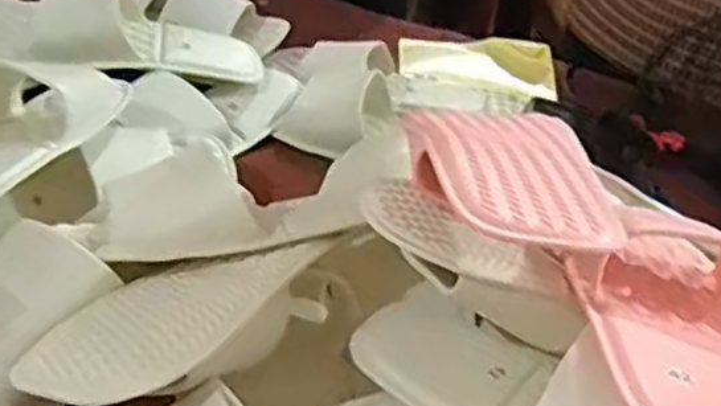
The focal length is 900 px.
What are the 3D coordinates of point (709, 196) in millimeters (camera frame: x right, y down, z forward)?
(315, -6, 829)

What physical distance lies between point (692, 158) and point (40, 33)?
589mm

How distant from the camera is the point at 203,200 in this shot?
504 millimetres

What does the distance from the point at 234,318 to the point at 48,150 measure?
8.38 inches

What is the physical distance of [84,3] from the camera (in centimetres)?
74.9

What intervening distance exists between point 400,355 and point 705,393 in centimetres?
16.1

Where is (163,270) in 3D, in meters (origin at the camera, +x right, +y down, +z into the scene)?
(-0.111, 0.038, 0.497)

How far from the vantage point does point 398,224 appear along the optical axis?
470mm

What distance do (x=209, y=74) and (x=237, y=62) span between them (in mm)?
30

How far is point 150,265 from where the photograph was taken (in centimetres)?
49.3

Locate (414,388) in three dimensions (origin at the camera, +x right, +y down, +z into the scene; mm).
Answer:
(28, 97, 473)

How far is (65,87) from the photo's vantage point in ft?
1.984

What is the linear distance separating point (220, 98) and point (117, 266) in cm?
35.3

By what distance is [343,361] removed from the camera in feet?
1.799

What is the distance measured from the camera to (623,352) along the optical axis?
1.324ft

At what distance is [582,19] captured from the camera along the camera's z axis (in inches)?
41.14

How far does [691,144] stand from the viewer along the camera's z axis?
2.736 feet
